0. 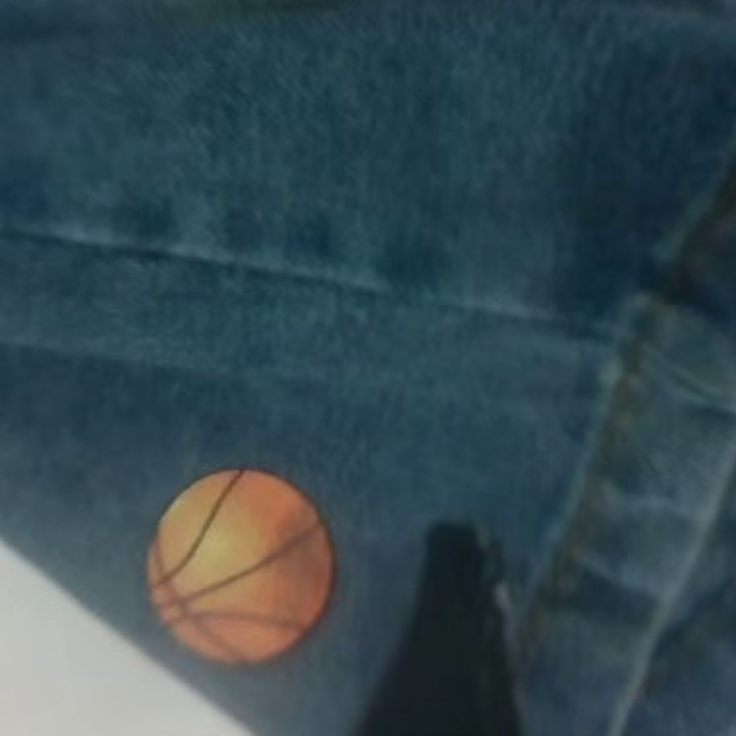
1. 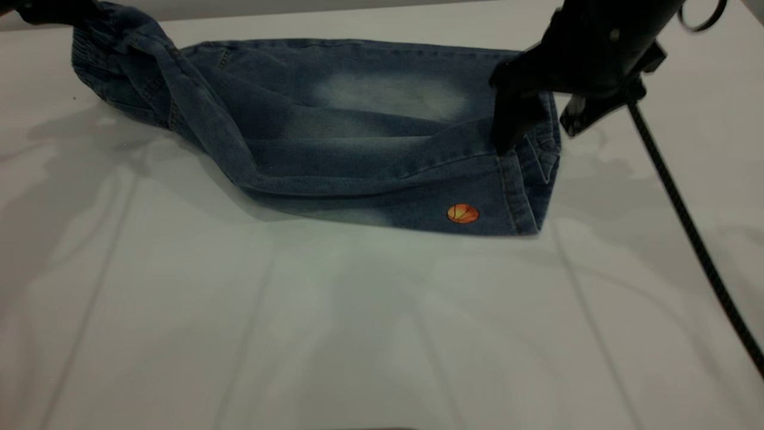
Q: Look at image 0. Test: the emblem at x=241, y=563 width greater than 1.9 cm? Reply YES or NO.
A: YES.
